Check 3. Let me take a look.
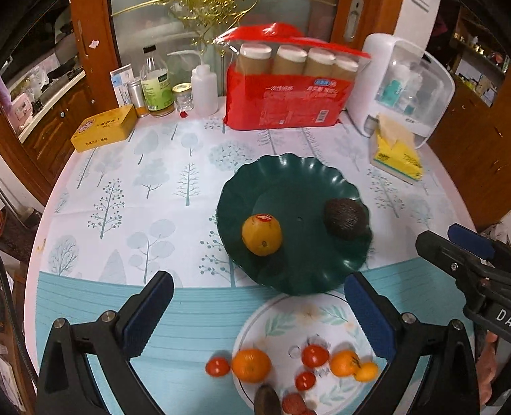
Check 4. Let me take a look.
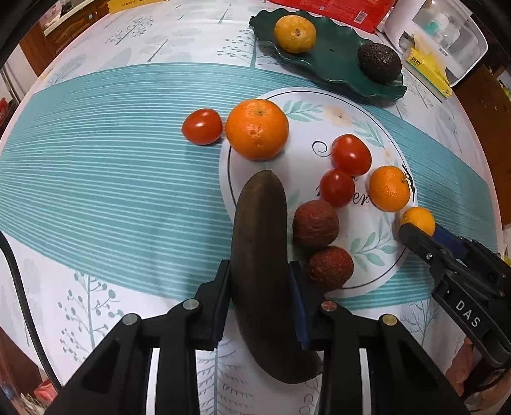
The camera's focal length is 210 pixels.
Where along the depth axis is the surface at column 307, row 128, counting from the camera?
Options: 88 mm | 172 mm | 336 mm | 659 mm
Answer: 172 mm
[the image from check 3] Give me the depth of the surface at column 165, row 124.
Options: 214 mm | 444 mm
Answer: 444 mm
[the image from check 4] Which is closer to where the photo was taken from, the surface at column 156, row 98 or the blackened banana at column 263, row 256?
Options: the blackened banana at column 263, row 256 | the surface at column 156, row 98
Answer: the blackened banana at column 263, row 256
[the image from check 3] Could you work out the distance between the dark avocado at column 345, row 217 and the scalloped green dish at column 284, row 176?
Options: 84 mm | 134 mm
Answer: 134 mm
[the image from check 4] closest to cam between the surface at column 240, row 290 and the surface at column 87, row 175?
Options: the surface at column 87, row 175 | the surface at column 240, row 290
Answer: the surface at column 240, row 290
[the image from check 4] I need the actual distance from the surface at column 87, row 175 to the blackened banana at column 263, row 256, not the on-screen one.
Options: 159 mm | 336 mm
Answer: 159 mm
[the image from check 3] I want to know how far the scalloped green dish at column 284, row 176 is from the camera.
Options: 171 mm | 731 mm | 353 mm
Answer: 353 mm
